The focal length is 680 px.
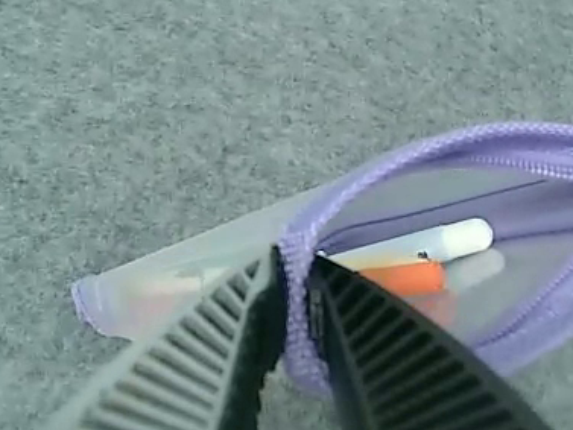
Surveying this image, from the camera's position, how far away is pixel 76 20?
36.0cm

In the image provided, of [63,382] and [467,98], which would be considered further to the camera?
[467,98]

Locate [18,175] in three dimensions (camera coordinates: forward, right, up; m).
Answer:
(0.322, -0.121, 0.018)

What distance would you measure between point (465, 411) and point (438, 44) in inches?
14.15

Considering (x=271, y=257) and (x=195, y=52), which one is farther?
(x=195, y=52)

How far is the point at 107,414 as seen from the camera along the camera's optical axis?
0.304ft

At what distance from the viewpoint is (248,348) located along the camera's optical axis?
10.6 centimetres

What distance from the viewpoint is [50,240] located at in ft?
1.032

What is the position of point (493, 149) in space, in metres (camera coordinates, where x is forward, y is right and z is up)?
(0.159, 0.049, 0.015)

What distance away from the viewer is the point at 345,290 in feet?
0.393

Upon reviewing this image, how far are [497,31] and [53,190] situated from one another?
0.289 m

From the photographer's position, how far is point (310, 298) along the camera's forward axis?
4.91 inches

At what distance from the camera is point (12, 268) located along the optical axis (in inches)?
12.05

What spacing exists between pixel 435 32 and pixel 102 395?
37.2cm

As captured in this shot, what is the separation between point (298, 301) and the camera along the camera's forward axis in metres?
0.129

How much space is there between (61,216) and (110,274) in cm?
3.7

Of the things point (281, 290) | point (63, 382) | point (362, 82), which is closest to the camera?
point (281, 290)

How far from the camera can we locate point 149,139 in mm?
344

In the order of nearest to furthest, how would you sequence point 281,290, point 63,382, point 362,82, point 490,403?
point 490,403 < point 281,290 < point 63,382 < point 362,82

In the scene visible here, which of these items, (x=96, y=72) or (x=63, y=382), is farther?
(x=96, y=72)

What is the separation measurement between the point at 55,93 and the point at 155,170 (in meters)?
0.062

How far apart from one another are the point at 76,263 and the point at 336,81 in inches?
6.73

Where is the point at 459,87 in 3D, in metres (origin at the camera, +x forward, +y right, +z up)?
(0.407, 0.105, 0.078)
